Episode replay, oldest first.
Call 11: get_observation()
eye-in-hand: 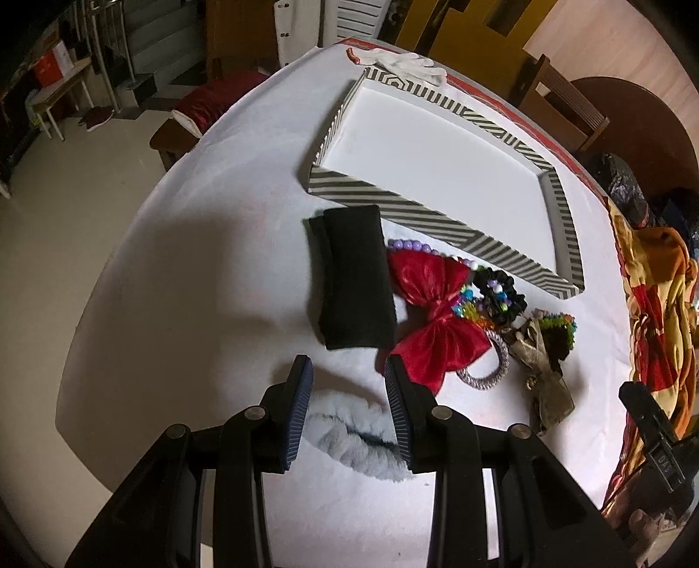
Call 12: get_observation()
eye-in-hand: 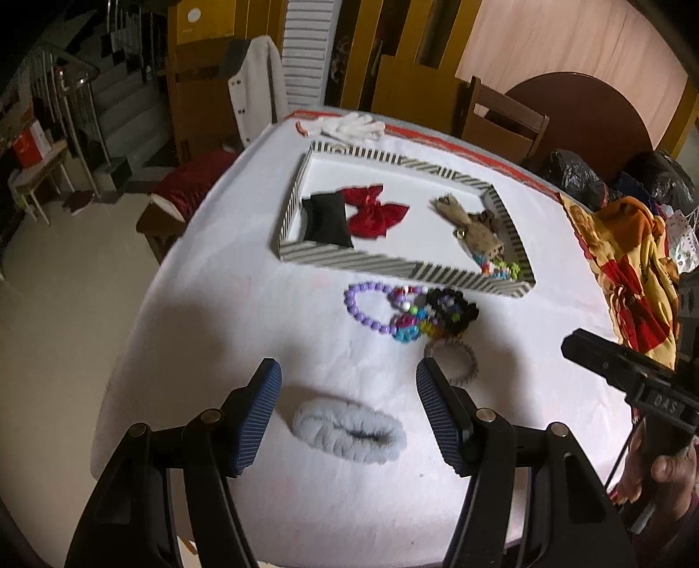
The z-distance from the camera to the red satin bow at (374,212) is 33.2 cm.
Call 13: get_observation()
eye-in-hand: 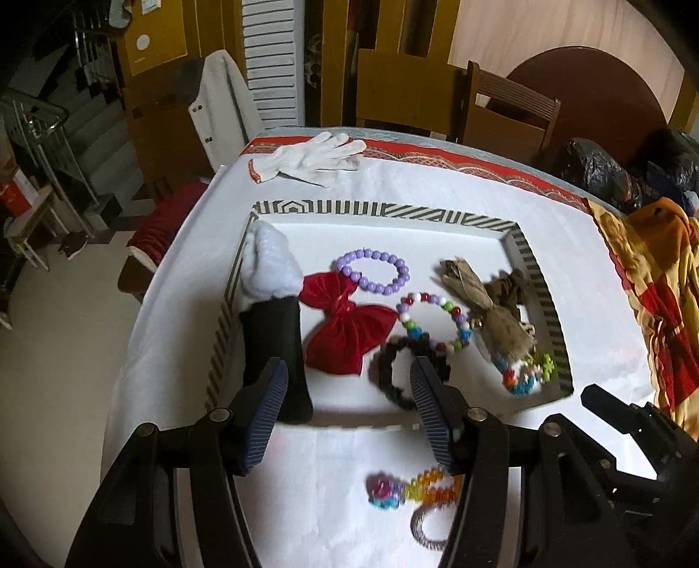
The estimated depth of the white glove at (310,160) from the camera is 37.8 cm.
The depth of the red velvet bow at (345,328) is 22.7 cm.
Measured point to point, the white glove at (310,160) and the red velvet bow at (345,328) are 28.6 cm apart.
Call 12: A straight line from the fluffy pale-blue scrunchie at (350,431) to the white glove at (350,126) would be 55.4 cm long.
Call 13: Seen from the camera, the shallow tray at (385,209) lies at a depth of 29.2 cm.
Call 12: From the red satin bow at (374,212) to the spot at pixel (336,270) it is 9.7 cm.
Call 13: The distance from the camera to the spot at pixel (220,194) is 34.2 cm.
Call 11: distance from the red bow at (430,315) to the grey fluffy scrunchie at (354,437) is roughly 10.0 cm
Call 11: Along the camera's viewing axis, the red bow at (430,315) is 18.6 cm out.
